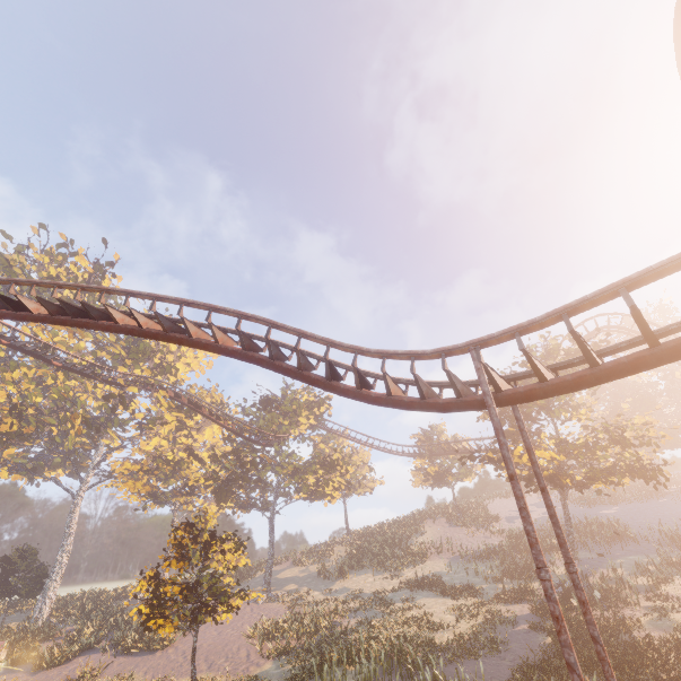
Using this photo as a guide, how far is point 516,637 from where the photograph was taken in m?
18.0

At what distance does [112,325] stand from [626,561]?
35097mm

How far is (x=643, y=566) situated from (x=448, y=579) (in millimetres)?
13026

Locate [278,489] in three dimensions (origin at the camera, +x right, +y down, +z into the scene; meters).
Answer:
(-6.51, 15.59, 37.28)

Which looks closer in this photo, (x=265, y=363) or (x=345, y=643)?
(x=265, y=363)

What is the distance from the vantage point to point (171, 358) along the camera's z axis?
151 feet

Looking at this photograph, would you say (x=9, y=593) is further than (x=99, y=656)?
Yes

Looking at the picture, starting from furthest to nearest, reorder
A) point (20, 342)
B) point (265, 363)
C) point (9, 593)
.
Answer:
1. point (9, 593)
2. point (20, 342)
3. point (265, 363)

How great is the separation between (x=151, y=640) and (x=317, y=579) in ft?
55.2

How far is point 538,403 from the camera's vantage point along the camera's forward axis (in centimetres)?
2528

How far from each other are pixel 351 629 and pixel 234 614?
12.0 meters

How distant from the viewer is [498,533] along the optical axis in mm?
37919

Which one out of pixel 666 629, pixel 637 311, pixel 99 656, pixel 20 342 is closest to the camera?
pixel 637 311

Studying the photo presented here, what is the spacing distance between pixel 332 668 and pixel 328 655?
1.75 m

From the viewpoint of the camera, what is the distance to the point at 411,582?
96.4 ft

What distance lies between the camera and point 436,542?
37444 mm

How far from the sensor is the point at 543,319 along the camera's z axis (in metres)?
6.71

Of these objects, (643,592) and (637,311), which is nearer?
(637,311)

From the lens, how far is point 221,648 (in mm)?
21391

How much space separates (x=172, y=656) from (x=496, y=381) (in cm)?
2624

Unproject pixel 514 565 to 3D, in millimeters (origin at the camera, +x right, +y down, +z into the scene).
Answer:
(13440, 17479, 28023)

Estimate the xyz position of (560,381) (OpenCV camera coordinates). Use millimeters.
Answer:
(4230, 800, 7026)

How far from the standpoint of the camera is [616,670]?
14.0m
